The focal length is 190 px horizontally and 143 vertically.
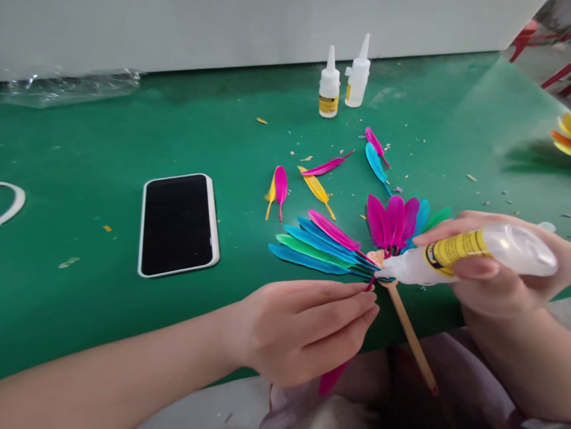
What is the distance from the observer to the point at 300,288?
12.9 centimetres

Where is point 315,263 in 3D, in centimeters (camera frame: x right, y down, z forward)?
(3.1, 6.7, 19.0)

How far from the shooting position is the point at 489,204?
0.194m

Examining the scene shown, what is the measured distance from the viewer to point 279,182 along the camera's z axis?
254 mm

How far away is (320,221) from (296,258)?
2.28 inches

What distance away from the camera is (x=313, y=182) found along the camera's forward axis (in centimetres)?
24.8

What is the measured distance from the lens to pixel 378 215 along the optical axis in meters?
0.199

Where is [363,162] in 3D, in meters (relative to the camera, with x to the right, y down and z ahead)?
(0.111, -0.100, 0.251)

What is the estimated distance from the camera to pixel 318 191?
0.241 m

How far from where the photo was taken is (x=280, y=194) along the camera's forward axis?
24.6 cm

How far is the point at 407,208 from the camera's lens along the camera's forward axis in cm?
19.0

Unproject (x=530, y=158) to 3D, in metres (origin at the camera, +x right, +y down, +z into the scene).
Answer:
(0.371, -0.114, 0.211)

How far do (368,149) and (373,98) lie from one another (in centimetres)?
15.9

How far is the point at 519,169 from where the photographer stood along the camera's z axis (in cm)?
20.8

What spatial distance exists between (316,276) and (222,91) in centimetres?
43.5
